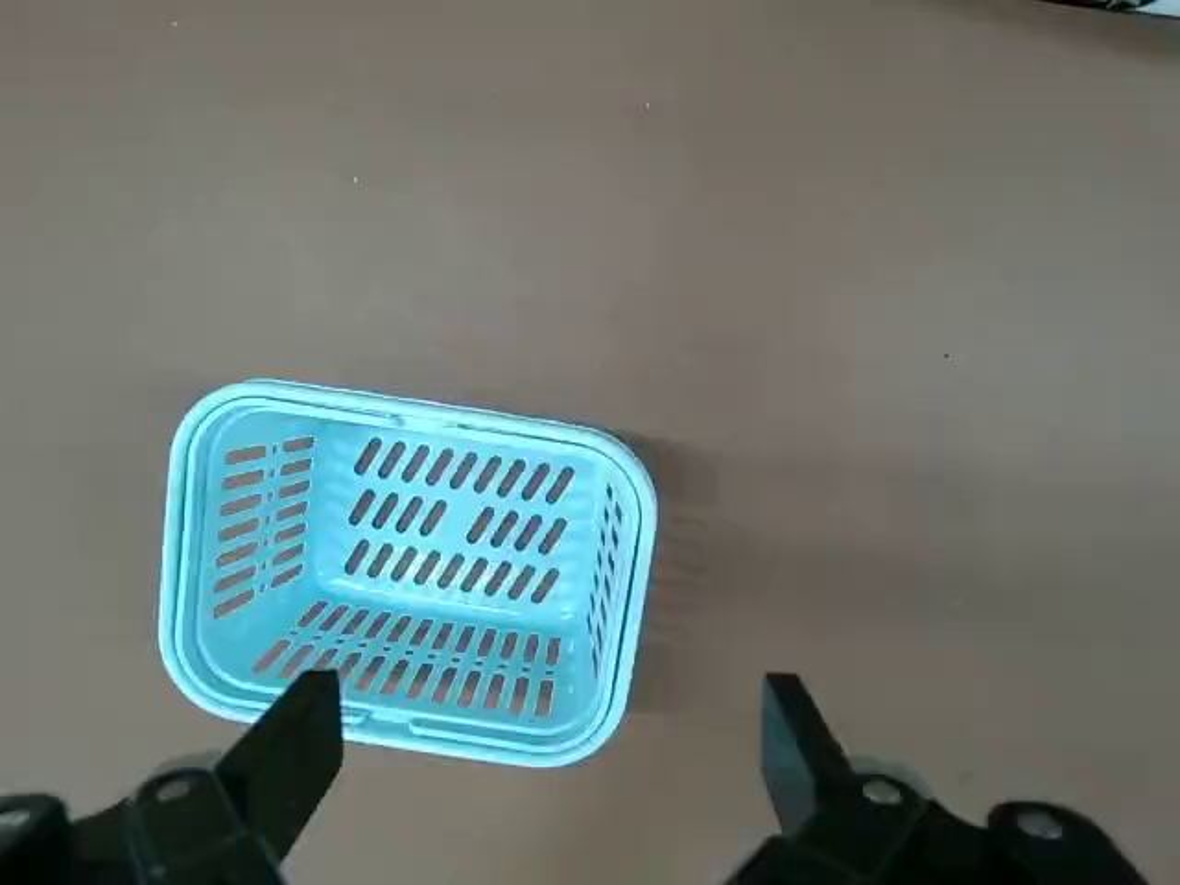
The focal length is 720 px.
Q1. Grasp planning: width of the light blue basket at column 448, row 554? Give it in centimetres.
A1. Approx. 31.9 cm

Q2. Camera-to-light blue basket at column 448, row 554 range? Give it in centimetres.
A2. Approx. 65.1 cm

